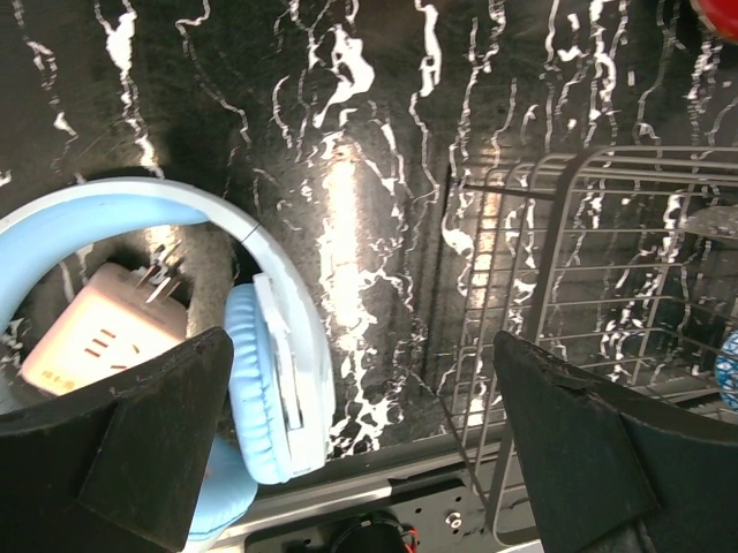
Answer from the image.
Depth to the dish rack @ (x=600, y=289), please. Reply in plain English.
Estimated at 40 cm.
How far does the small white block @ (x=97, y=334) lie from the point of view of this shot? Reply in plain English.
I'd say 22 cm.
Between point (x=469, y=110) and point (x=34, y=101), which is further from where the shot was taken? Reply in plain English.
Point (x=469, y=110) sits farther back.
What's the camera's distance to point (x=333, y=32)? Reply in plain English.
The camera is 26 cm from point (x=333, y=32).
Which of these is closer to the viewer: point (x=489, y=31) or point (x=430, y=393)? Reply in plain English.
Closer: point (x=489, y=31)
